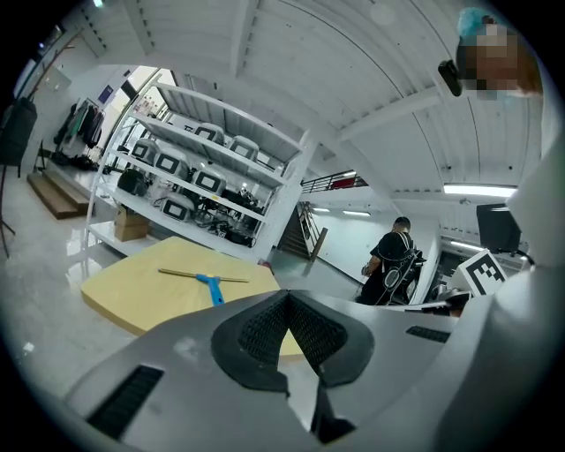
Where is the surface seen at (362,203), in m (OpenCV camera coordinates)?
(2.744, -0.870, 4.338)

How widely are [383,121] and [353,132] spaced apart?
509mm

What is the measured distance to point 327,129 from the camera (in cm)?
185.4

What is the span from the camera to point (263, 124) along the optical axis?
1107 mm

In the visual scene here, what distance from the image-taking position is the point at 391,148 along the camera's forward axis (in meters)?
1.666

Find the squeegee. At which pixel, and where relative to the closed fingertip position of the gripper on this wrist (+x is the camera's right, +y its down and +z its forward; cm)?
[208, 280], offset (-25.9, 11.9, 27.9)

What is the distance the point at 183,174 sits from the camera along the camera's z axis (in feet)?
3.613

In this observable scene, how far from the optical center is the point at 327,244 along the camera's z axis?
5640mm

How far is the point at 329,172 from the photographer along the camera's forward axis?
5.959 metres

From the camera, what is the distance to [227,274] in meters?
0.538

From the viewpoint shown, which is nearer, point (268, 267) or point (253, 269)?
point (253, 269)

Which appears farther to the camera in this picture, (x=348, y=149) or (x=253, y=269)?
(x=348, y=149)

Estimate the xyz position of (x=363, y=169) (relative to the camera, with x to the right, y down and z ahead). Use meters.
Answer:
(1.518, -1.148, 2.266)

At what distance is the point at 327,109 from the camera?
159.6 cm

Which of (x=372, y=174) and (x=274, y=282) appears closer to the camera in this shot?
(x=274, y=282)

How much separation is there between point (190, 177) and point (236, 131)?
0.791 metres

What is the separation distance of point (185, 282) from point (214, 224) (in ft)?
3.956

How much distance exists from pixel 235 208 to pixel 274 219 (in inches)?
15.48
